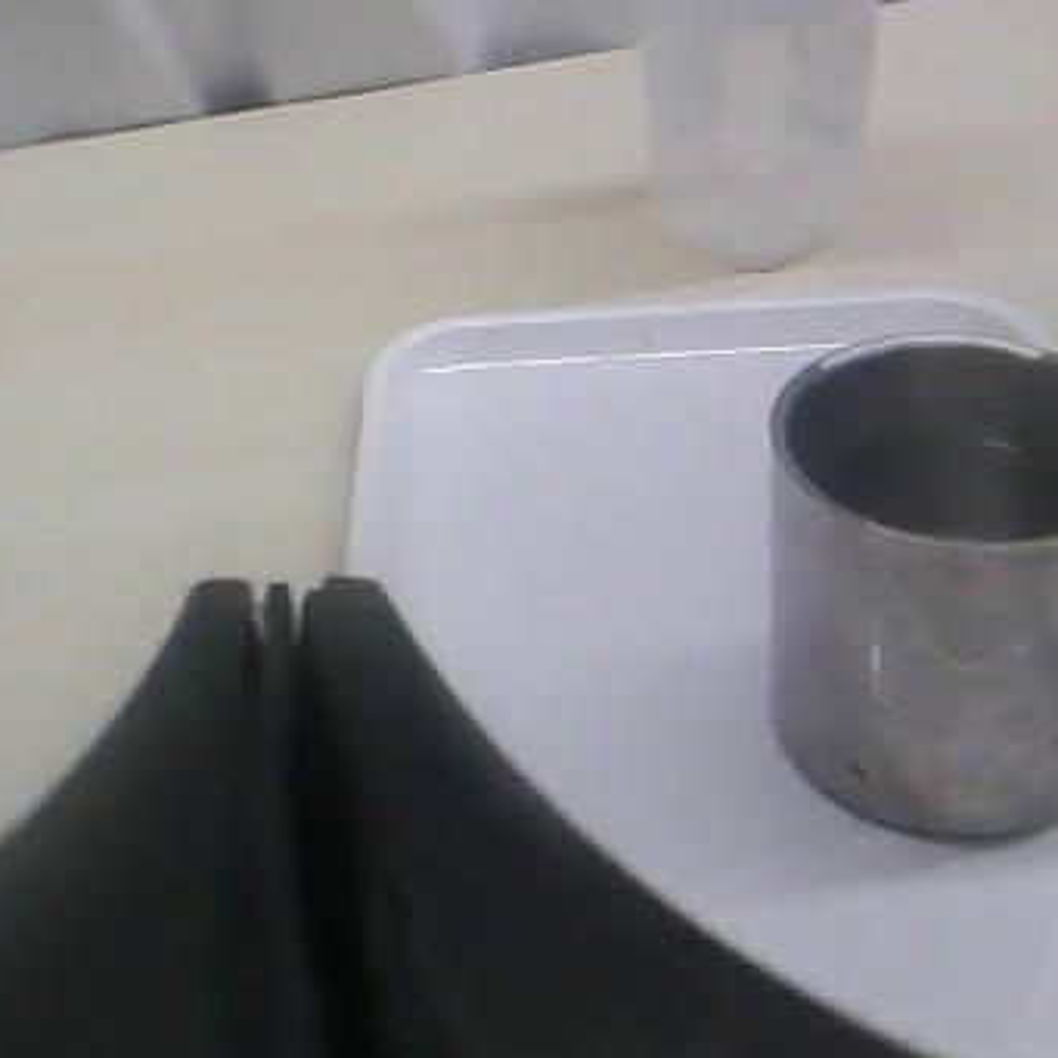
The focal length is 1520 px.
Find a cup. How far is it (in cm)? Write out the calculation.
Position in the image: (966, 482)
Endpoints: (966, 339), (966, 836)
Size in pixels = 836 − 339 = 497 px
Real size ≈ 10.0 cm
Depth = focal length × real size / size in pixels = 1520 × 10.0 / 497 = 30.6 cm
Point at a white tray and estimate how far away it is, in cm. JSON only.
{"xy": [566, 466], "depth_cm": 43.0}
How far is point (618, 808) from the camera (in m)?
0.332
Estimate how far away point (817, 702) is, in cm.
31.6
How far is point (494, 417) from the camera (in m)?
0.454
